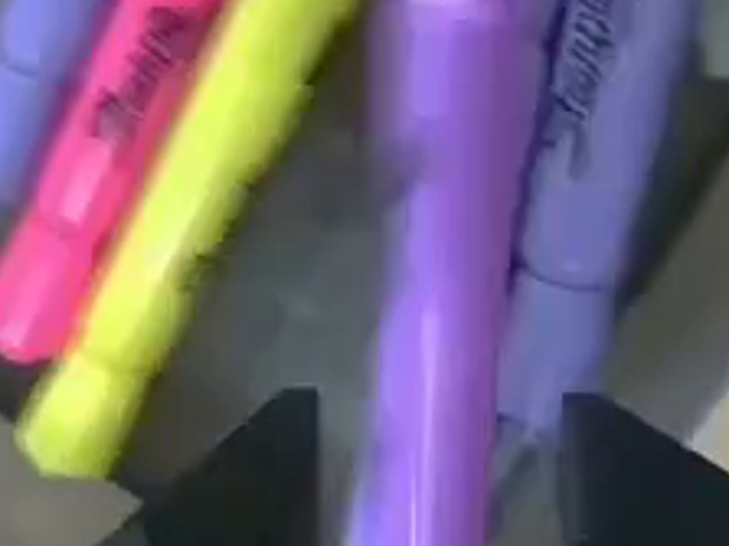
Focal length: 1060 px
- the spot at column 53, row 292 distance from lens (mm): 184
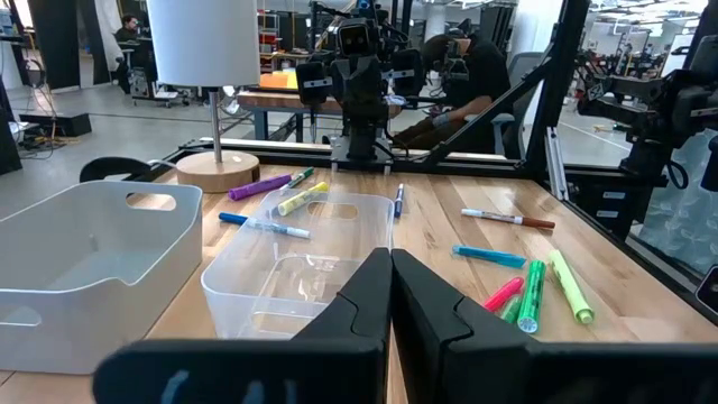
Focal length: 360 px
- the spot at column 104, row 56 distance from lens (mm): 4318
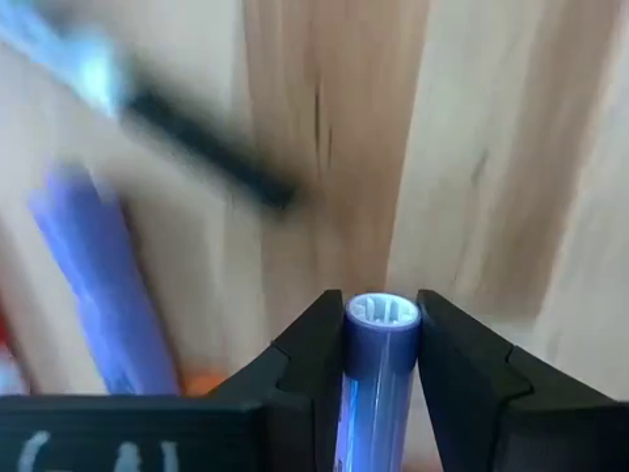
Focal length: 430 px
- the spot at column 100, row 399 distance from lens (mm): 36
